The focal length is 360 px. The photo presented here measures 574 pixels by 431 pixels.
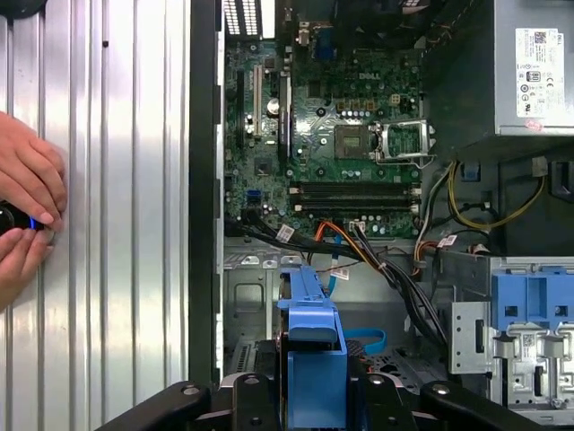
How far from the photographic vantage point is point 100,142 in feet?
1.491

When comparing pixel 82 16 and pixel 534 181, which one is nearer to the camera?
pixel 534 181

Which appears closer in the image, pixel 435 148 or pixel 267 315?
pixel 435 148

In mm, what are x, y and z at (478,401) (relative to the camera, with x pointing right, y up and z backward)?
(58, -54, -105)

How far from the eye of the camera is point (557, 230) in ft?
1.165

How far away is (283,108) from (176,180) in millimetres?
164

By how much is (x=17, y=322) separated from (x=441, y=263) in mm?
522

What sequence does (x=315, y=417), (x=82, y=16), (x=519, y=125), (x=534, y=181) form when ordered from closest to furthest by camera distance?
1. (x=315, y=417)
2. (x=519, y=125)
3. (x=534, y=181)
4. (x=82, y=16)

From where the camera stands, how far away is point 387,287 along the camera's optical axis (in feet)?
1.523

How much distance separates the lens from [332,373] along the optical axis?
0.414ft

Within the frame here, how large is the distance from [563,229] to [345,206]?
0.221 m

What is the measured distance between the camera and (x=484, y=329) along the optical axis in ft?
0.982

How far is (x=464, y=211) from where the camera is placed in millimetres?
458

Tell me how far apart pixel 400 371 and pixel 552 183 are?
0.249 meters

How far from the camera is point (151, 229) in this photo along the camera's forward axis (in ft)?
1.489

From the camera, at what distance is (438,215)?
0.456 metres

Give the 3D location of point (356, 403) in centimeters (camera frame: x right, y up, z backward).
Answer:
(2.3, -6.0, -11.5)

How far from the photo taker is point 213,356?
0.933ft

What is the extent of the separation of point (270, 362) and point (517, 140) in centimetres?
31.9

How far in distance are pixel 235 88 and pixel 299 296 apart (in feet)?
1.159

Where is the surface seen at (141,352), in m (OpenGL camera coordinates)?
(-0.184, -0.168, -0.452)

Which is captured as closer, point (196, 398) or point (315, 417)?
point (196, 398)

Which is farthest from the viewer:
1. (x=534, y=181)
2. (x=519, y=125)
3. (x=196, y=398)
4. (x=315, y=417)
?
(x=534, y=181)
